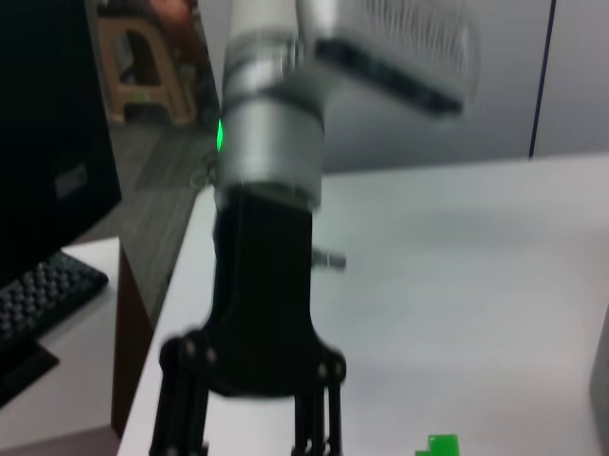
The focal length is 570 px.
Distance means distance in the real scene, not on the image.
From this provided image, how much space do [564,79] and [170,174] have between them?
60.41 inches

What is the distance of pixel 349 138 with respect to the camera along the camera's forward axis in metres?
0.728

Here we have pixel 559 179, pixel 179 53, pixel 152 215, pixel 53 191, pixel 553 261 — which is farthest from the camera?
pixel 179 53

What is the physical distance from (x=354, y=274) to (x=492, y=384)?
15.1 cm

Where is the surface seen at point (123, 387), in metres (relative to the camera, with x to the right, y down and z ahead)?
(-0.237, 0.197, 0.737)

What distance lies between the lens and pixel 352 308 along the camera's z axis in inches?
18.71

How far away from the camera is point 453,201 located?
0.566 metres

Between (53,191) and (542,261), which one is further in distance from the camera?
(53,191)

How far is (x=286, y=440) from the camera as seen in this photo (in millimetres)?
391

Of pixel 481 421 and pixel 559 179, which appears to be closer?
pixel 481 421

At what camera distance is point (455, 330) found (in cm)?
44.5

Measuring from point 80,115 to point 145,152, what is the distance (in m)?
1.453

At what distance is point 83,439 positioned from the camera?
2.206 feet

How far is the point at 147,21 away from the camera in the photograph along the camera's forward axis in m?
2.015

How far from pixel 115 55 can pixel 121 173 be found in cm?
47.9

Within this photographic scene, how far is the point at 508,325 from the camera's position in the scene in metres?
0.442

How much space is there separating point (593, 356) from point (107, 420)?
51.3cm

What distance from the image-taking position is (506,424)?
38.1cm

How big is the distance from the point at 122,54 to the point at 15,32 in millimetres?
1753

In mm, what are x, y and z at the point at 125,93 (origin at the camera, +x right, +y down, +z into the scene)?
(-721, -540, 2266)

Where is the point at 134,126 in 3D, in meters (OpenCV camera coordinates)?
(-0.695, -0.417, 2.299)

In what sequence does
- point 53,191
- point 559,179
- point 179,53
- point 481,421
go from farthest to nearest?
point 179,53 > point 53,191 > point 559,179 > point 481,421

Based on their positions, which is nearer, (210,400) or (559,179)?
(210,400)
